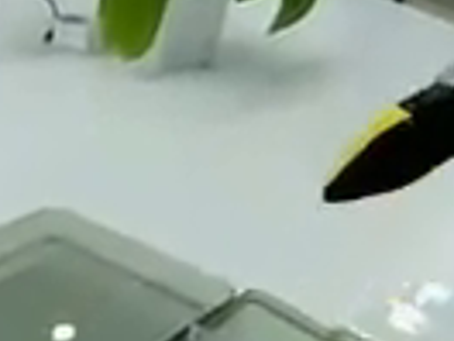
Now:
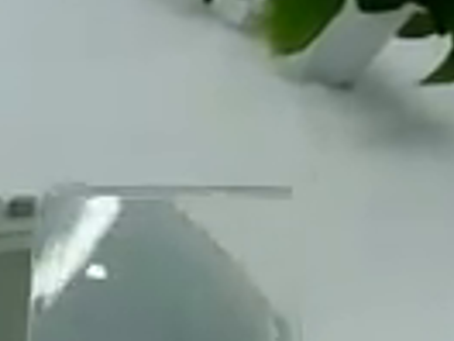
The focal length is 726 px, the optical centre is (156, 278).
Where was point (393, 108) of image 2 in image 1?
[258, 67]
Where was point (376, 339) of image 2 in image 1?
[310, 265]
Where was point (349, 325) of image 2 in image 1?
[278, 262]
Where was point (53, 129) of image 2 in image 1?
out of view
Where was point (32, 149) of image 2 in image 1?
out of view
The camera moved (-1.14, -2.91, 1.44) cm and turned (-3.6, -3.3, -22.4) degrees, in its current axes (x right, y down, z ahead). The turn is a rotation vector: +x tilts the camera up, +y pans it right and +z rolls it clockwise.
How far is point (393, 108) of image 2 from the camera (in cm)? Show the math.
In image 1: (258, 67)
Lens distortion: too large to triangulate
Depth by eye ≈ 79.0 cm
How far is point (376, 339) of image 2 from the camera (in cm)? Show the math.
In image 1: (310, 265)
Lens distortion: too large to triangulate
Depth by eye ≈ 42.3 cm
